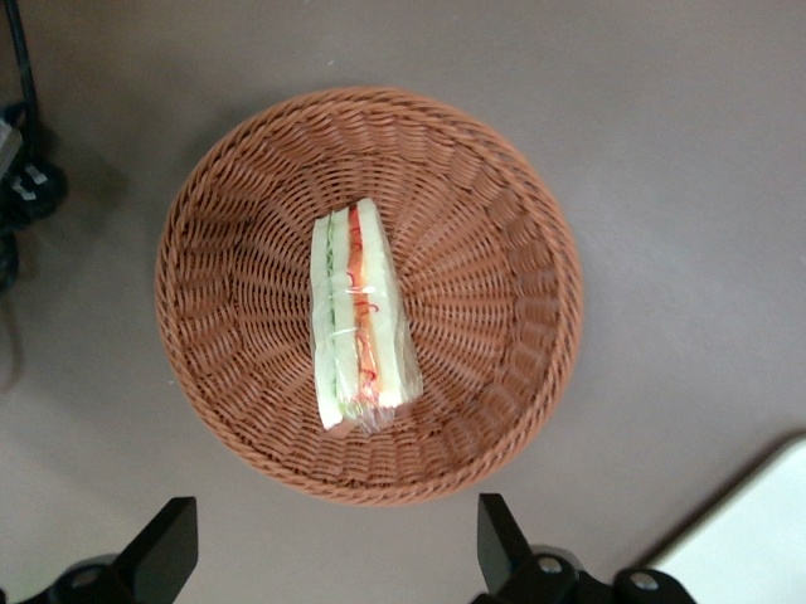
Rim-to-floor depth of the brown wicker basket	1.7 inches
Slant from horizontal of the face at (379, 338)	38 degrees
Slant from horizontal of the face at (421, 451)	49 degrees
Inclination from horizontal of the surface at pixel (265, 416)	49 degrees
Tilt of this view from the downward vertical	13 degrees
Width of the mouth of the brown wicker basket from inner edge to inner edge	10.7 inches
